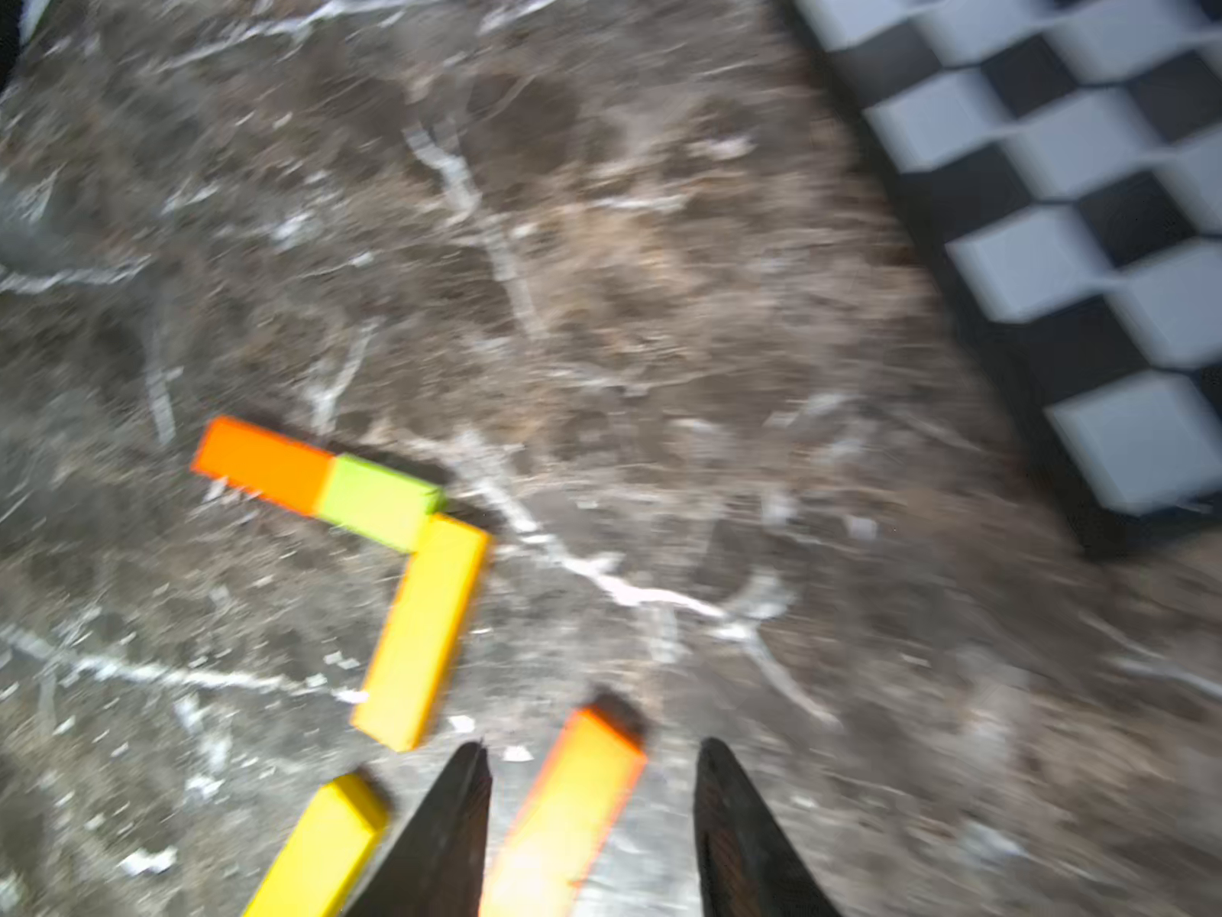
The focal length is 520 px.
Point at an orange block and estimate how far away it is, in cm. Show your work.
Location: (592, 769)
Edge pixels: (524, 807), (601, 847)
Size in pixels = √((601 − 524)² + (847 − 807)²) = 87 px
Physical size ≈ 3.1 cm
Distance = focal length × physical size / size in pixels = 520 × 3.1 / 87 = 18.5 cm
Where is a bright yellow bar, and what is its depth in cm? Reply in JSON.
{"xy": [414, 651], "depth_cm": 22.3}
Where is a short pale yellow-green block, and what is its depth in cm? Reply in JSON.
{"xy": [378, 501], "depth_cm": 24.4}
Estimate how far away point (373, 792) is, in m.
0.23
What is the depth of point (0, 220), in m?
0.41
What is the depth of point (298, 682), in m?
0.25
